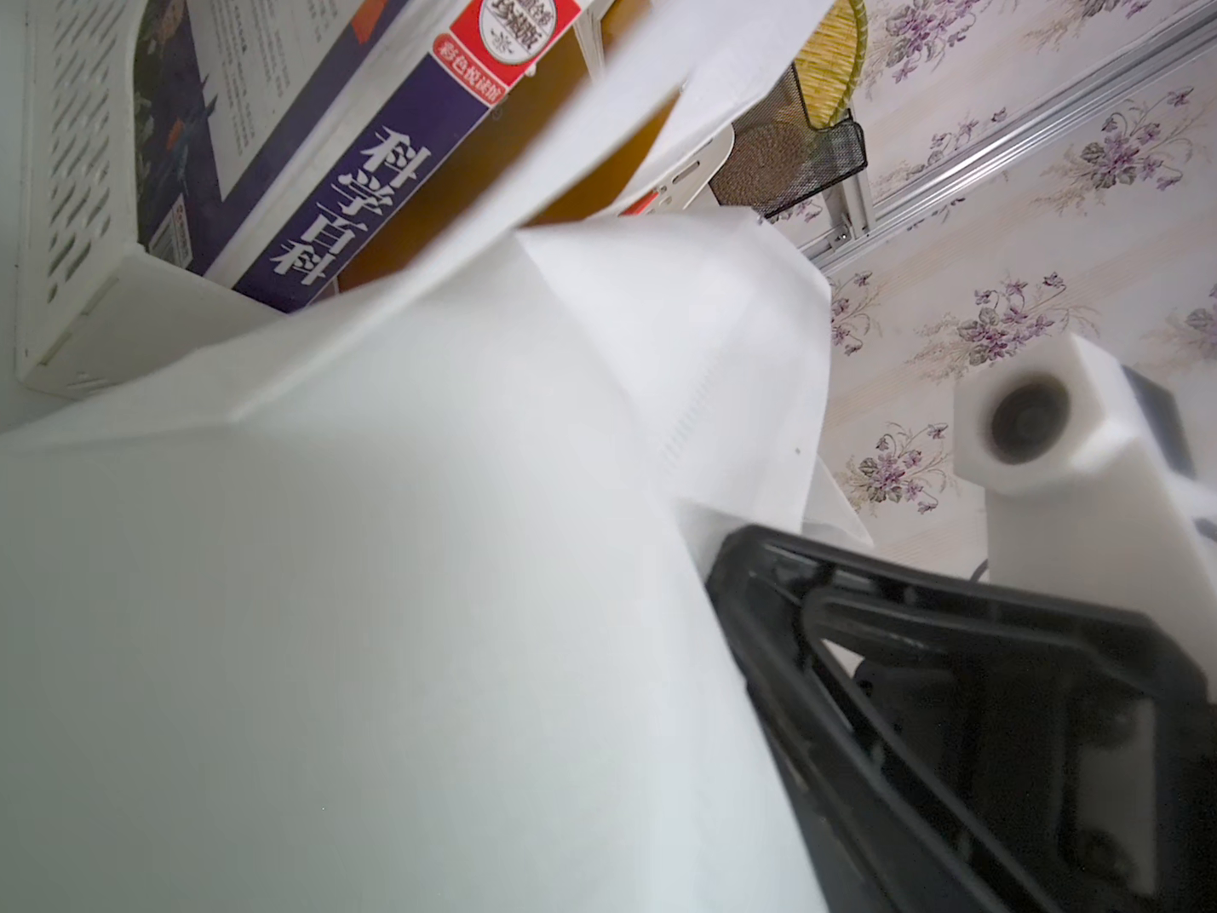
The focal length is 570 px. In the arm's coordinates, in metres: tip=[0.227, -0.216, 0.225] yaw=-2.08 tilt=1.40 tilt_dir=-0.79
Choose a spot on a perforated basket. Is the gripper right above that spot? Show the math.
Perforated basket: pixel (115, 310)
Going straight down, the gripper lands at: (625, 828)
Offset right in the image ≈ -0.098 m
Offset up in the image ≈ 0.164 m
Image right, in the arm's axes = (cos(yaw), sin(yaw)) = (cos(-2.08), sin(-2.08)) = (-0.487, -0.873)
Image up, in the arm's axes = (-sin(yaw), cos(yaw)) = (0.873, -0.487)
Move = offset right × image right + offset up × image up = -0.098 × (-0.487, -0.873) + 0.164 × (0.873, -0.487) = (0.191, 0.006) m
New position = tip + move = (0.227, -0.216) + (0.191, 0.006) = (0.418, -0.210) m
Length of the move = √(0.191² + 0.006²) = 0.191 m
Lined up (within 0.02 m)? 0.191 ≥ 0.02, so no
